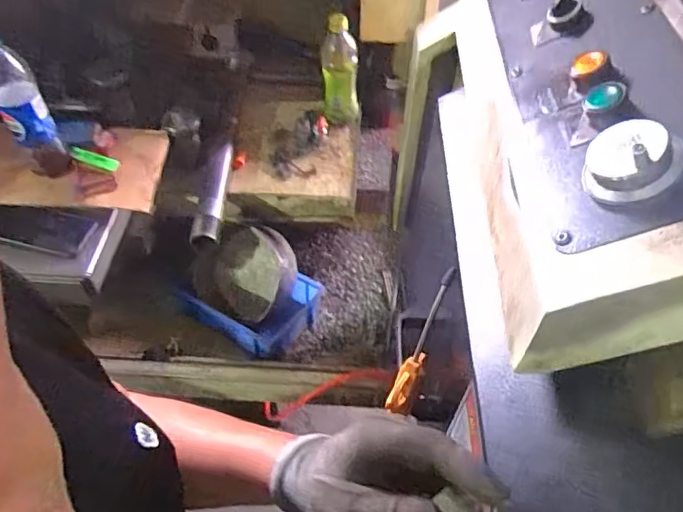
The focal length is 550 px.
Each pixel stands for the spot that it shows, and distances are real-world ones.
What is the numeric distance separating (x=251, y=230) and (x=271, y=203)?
0.117 meters

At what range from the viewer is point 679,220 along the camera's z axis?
31.6 cm

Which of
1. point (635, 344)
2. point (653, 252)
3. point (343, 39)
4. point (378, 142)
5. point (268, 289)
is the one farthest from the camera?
point (378, 142)

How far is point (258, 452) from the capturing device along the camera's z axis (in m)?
0.408

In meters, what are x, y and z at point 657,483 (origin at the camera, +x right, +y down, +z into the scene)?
(0.192, 0.138, 0.335)

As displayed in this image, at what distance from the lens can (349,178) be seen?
41.17 inches

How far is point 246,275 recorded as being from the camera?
1.153 m

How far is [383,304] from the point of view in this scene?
1.143m

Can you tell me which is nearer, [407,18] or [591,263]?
[591,263]

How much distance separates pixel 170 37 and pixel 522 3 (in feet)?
3.537

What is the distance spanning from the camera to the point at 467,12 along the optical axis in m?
0.681

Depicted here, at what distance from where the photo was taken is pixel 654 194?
12.95 inches

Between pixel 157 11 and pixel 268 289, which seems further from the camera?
pixel 157 11

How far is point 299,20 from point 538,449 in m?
1.331

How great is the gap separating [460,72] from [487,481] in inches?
21.31

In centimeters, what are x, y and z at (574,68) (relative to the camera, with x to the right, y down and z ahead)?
(17.3, -13.9, 41.2)

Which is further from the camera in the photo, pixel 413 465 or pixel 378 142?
pixel 378 142

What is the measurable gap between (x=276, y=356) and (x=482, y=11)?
68.2 cm

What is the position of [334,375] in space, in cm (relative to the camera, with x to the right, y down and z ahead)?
(-1.1, 20.2, 93.6)

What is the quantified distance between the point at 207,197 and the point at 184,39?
2.072ft

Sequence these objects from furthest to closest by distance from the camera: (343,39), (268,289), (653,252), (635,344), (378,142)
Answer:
(378,142) > (268,289) > (343,39) > (635,344) > (653,252)

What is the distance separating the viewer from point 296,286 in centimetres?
108.9

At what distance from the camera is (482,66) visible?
2.243 feet
